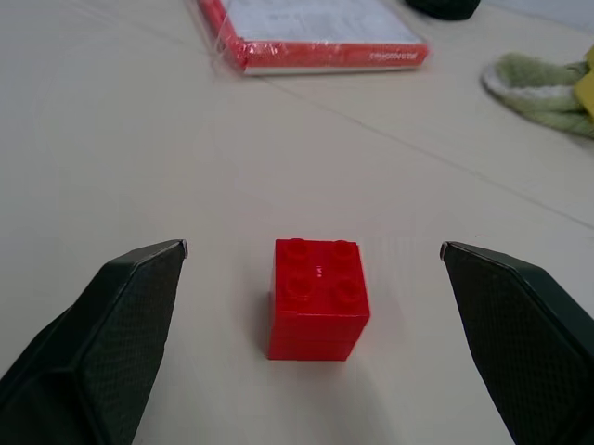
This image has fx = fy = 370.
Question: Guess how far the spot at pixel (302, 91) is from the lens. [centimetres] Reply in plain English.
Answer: The spot at pixel (302, 91) appears at a camera distance of 28.9 centimetres.

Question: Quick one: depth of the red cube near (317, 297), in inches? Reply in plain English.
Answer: The red cube near (317, 297) lies at roughly 4.9 inches from the camera.

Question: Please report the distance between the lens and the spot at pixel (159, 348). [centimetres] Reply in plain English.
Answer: Looking through the camera, the spot at pixel (159, 348) is about 8.1 centimetres away.

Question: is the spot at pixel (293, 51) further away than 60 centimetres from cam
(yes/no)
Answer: No.

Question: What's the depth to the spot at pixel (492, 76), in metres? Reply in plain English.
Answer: Seen from the camera, the spot at pixel (492, 76) lies at a depth of 0.358 metres.

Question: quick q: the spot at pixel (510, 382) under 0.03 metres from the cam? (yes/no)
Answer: No.

